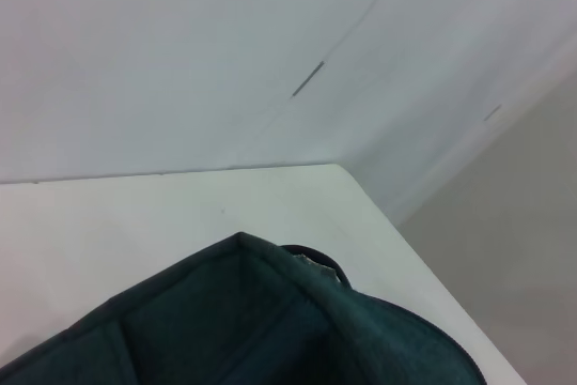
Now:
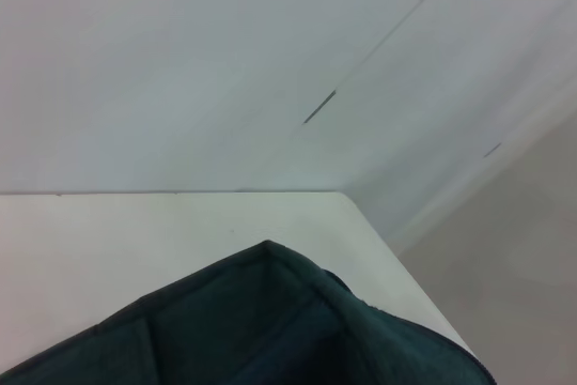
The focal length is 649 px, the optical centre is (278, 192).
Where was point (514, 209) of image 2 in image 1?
[515, 172]
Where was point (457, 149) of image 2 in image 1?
[455, 114]
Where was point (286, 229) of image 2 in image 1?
[280, 206]
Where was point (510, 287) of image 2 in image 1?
[512, 251]
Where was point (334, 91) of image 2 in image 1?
[323, 62]
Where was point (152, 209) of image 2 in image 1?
[137, 192]
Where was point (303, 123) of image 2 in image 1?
[292, 97]
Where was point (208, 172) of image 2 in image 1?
[195, 152]
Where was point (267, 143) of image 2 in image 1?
[255, 119]
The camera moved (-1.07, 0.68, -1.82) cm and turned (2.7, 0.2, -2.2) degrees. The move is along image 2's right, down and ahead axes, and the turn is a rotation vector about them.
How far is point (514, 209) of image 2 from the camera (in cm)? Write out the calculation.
Same point in image 1: (515, 172)
Lens distortion: small
With the camera's turn undone = (515, 172) rotated by (-2.7, -0.2, 2.2) degrees = (512, 212)
Disparity in y = 212 - 209 = 3 px, too small to triangulate
Depth by eye ≈ 146.4 cm
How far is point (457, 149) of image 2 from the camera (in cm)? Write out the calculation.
Same point in image 1: (455, 114)
Lens distortion: small
With the camera's turn undone = (455, 114) rotated by (-2.7, -0.2, 2.2) degrees = (454, 152)
Disparity in x = 454 - 457 = -3 px, too small to triangulate
Depth by eye ≈ 107.0 cm
